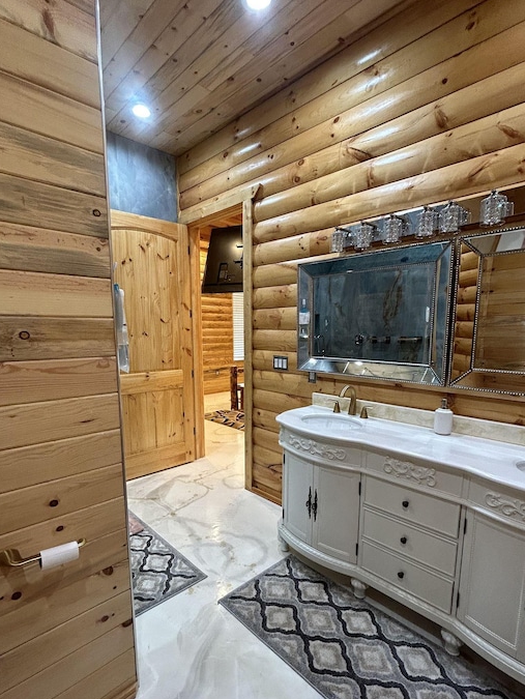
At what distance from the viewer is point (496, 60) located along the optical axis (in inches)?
70.5

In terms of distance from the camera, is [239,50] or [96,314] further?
[239,50]

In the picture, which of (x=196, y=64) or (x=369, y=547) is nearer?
(x=369, y=547)

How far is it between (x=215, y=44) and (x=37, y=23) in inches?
59.0

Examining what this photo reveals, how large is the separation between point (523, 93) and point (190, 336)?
3.01m

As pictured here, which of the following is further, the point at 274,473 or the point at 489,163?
the point at 274,473

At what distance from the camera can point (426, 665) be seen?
149 centimetres

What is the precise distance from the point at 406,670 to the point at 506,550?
2.33 feet

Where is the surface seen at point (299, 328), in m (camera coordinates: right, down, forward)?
(0.27, -0.13, 2.65)

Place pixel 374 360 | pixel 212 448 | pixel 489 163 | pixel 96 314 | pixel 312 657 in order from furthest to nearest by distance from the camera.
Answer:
pixel 212 448
pixel 374 360
pixel 489 163
pixel 312 657
pixel 96 314

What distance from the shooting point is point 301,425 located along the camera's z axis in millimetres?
2099

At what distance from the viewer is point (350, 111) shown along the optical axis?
235cm

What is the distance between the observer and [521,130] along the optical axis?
5.65 feet

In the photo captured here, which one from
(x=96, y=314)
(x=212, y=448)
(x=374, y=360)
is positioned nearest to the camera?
(x=96, y=314)

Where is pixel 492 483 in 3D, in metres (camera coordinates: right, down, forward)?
(0.90, 0.53, 1.39)

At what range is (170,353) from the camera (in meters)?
3.69

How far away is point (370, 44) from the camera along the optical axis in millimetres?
2246

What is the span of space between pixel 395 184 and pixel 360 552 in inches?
80.4

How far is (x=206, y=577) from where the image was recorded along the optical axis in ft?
6.78

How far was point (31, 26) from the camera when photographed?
1112 mm

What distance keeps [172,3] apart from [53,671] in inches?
119

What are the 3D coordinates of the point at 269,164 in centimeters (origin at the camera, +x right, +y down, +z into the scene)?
(5, -136, 286)

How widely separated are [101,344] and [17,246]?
0.36 metres
